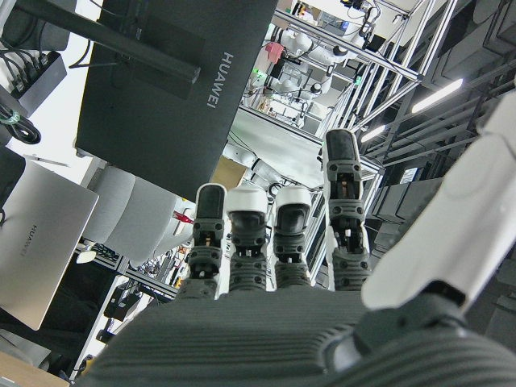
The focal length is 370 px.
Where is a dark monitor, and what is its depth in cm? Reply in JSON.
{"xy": [158, 125], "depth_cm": 77.8}
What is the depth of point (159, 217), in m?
2.094
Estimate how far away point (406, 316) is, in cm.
7.4
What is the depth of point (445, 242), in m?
0.076
